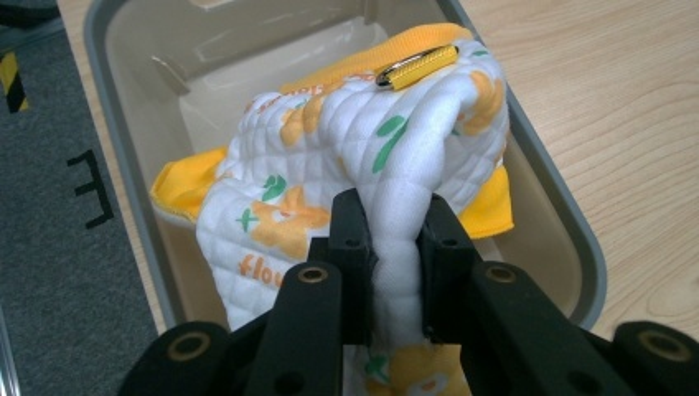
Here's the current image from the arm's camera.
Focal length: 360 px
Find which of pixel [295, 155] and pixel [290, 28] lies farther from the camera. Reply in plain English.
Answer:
That would be pixel [290, 28].
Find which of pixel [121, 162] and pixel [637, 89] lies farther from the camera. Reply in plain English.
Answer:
That would be pixel [637, 89].
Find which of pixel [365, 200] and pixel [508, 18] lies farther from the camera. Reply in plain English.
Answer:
That would be pixel [508, 18].
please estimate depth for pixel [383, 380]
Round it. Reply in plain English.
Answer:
3 in from the camera.
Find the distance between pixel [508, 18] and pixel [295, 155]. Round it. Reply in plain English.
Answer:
approx 10 in
